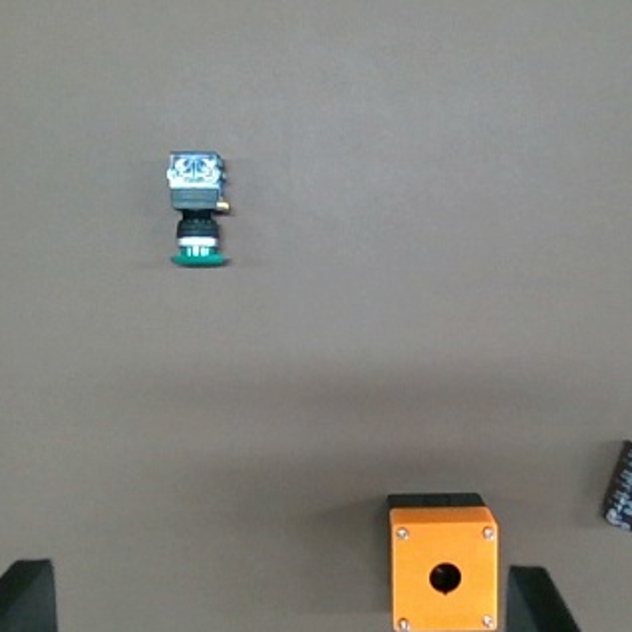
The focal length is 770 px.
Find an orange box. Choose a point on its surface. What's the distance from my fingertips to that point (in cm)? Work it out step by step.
Where the fingertips would meet: pixel (288, 585), depth ≈ 16.4 cm
Orange box: pixel (442, 531), depth ≈ 52.6 cm
Forward = object depth − fingertip depth = 52.6 − 16.4 = 36.2 cm
Right of the fingertips ≈ 8.1 cm
Down from the fingertips ≈ 9.5 cm
Distance = √(forward² + right² + down²) = √(36.2² + 8.1² + 9.5²) = 38.3 cm
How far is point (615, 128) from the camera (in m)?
0.558
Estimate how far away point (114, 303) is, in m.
0.573
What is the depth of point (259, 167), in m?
0.563
